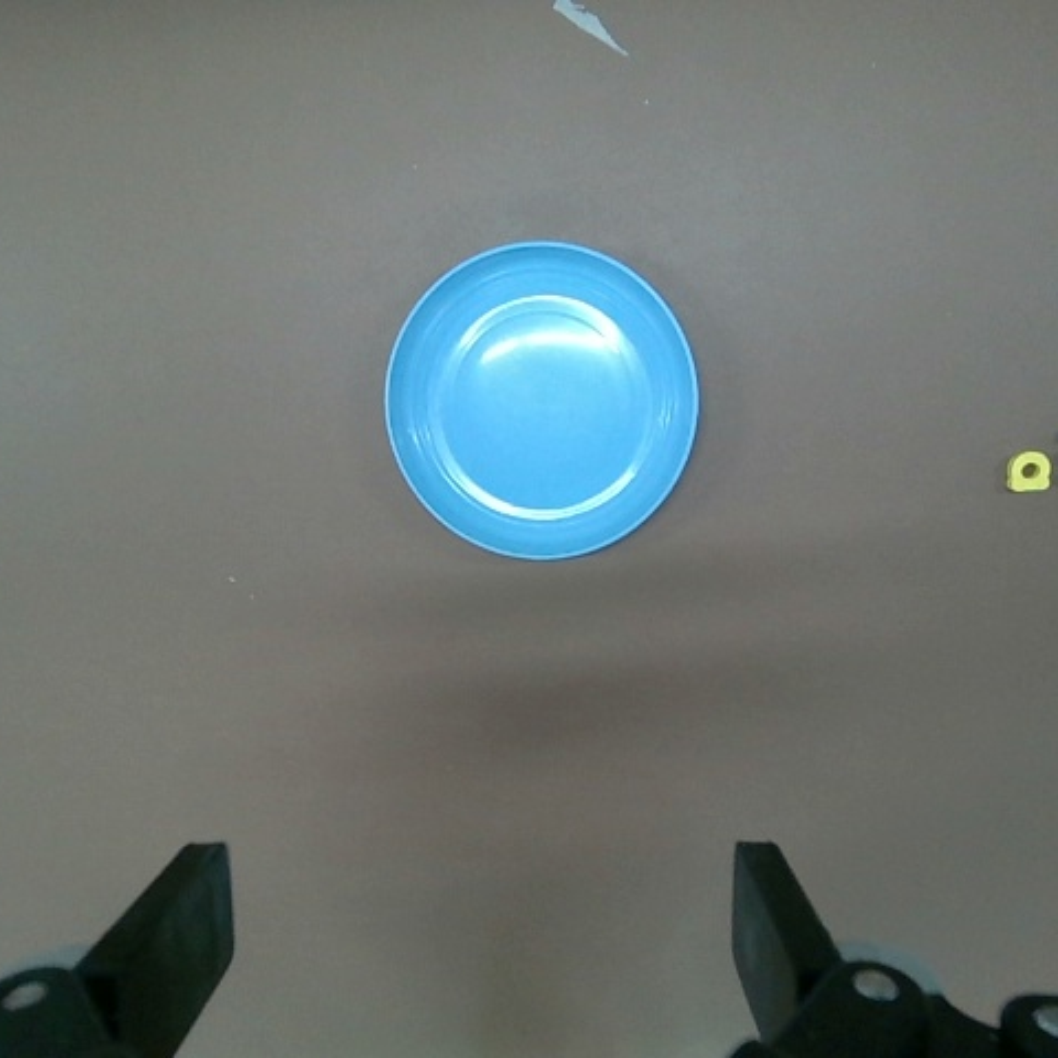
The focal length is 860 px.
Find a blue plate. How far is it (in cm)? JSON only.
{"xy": [543, 380], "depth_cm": 55.0}
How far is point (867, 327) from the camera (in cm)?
53.9
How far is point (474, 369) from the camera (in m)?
0.550
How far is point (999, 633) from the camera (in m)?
0.566
